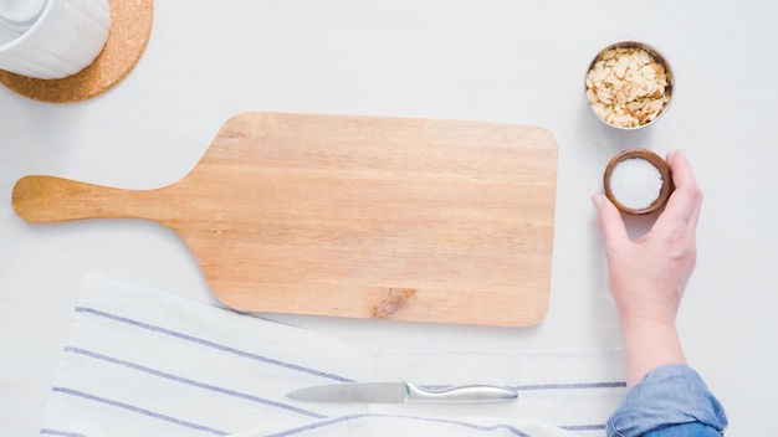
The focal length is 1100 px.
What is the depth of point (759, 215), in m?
0.999
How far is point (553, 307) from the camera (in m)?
1.000
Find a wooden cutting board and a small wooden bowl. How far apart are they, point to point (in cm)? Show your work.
Wooden cutting board: at (352, 217), depth ≈ 99.8 cm
Small wooden bowl: at (653, 162), depth ≈ 96.9 cm
Gap across the image ≈ 27.1 cm
Depth gap = 99.8 − 96.9 = 2.9 cm
Total distance = √(gap across the image² + depth gap²) = √(27.1² + 2.9²) = 27.3 cm
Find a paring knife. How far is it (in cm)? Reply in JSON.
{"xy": [403, 394], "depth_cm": 98.8}
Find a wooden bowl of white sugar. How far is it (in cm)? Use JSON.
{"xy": [638, 181], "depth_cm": 96.7}
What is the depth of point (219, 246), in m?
1.008
